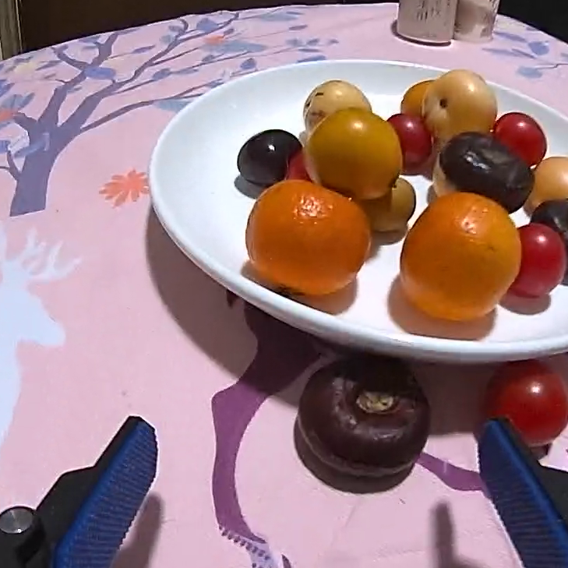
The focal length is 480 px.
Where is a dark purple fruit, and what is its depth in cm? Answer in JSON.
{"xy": [363, 420], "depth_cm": 13.9}
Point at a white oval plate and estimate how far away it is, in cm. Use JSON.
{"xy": [198, 159], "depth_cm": 23.3}
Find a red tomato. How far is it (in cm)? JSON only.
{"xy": [530, 401], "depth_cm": 13.9}
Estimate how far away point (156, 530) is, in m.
0.129
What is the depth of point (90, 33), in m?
1.013
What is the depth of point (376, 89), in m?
0.307
